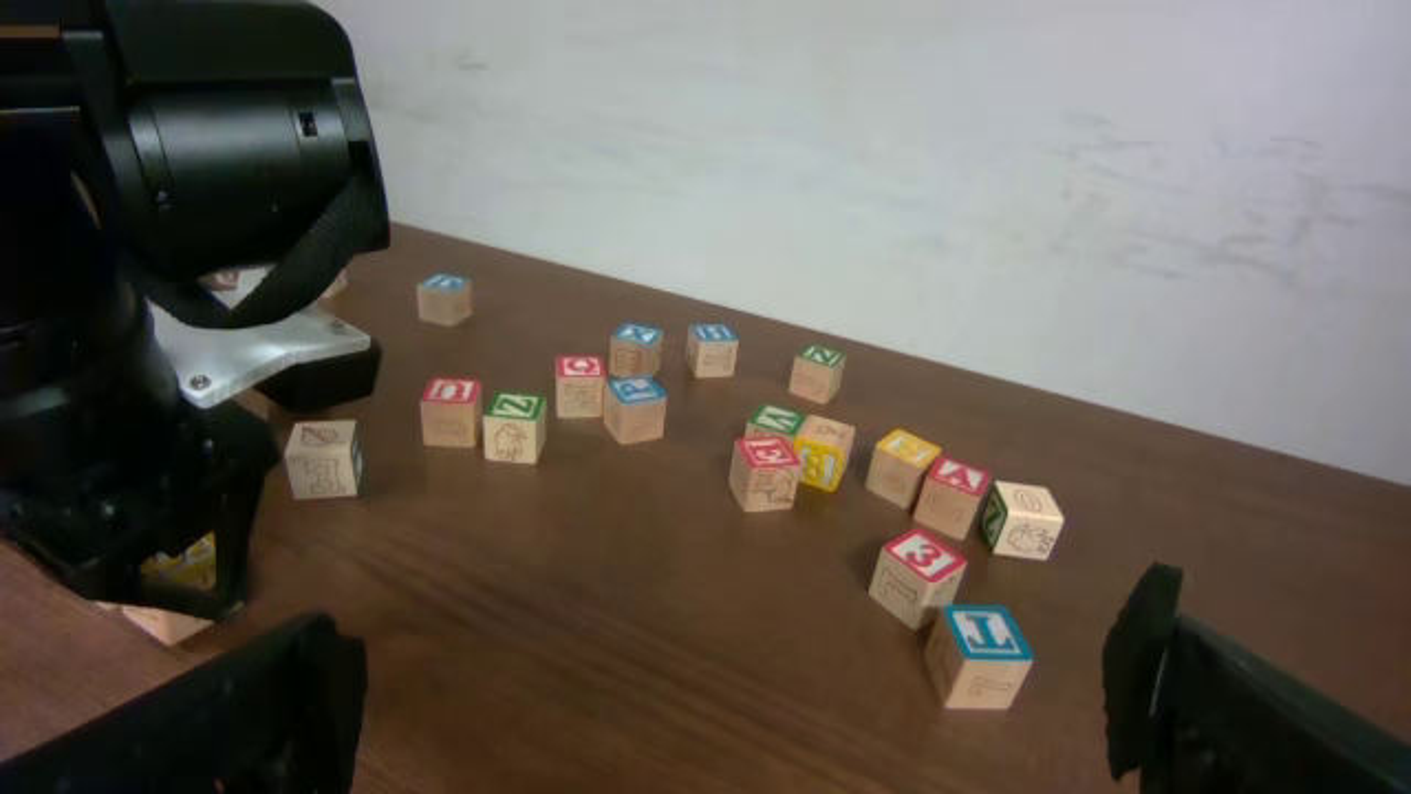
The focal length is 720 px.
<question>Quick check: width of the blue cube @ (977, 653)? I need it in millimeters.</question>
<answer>43</answer>
